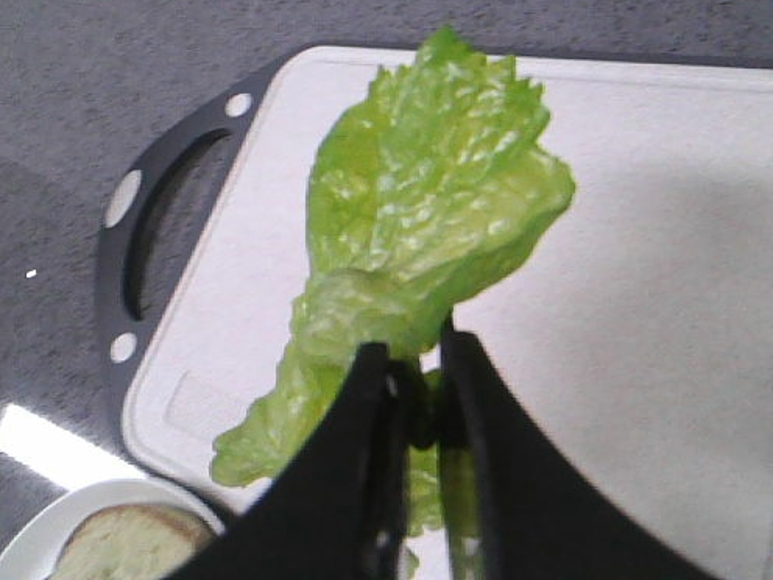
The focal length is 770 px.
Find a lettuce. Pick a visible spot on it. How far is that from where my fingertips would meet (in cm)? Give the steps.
Where the fingertips would meet: at (426, 398), depth ≈ 11.7 cm
Lettuce: at (437, 190), depth ≈ 13.1 cm
Ahead = object depth - fingertip depth = 13.1 - 11.7 = 1.4 cm
Right of the fingertips ≈ 0.2 cm
Down from the fingertips ≈ -3.1 cm
Straight-line distance = sqrt(ahead^2 + right^2 + down^2) = sqrt(1.4^2 + 0.2^2 + (-3.1)^2) = 3.4 cm
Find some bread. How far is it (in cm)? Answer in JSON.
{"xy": [128, 541], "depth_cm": 32.5}
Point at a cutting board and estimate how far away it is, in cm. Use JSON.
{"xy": [680, 331], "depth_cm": 27.1}
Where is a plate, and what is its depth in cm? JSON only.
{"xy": [28, 557], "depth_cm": 36.0}
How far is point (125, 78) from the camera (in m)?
0.513
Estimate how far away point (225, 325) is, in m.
0.375
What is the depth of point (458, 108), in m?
0.134
